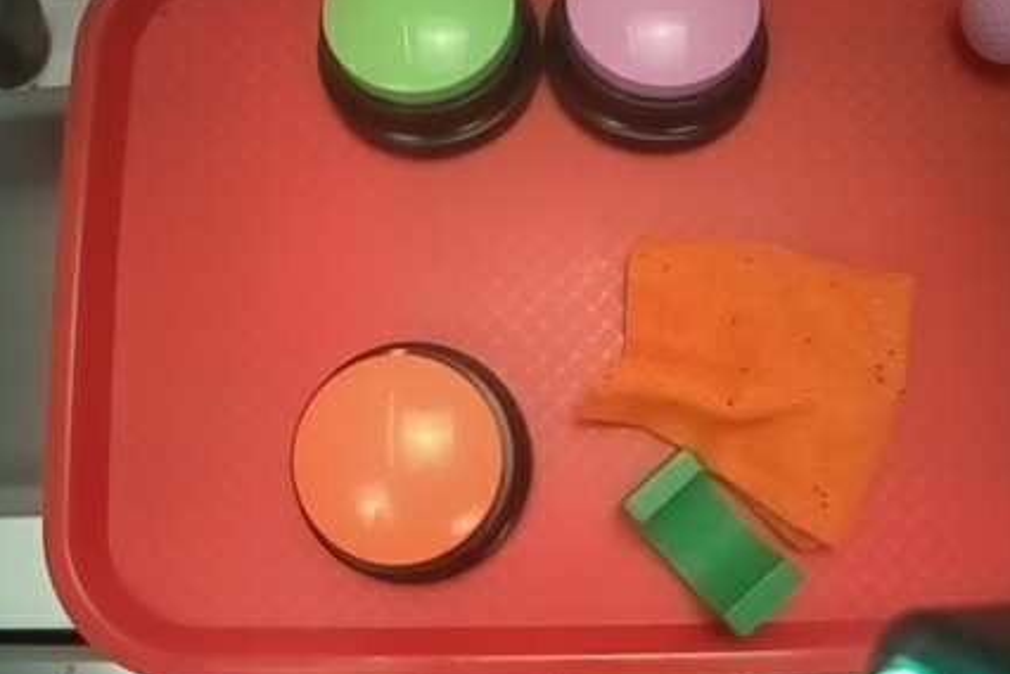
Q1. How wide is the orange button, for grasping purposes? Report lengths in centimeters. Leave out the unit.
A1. 7.8

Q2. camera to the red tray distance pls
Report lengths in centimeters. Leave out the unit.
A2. 29.2

